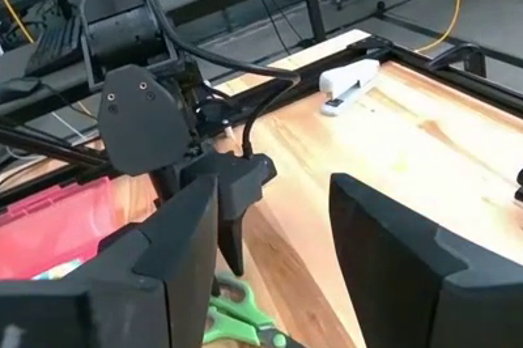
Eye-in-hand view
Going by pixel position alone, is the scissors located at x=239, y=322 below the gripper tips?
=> yes
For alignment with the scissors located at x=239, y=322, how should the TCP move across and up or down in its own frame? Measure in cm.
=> left 0.9 cm and down 24.9 cm
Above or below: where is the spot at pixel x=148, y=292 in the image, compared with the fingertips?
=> below
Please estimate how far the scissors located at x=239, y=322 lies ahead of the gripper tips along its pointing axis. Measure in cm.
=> 19.4 cm
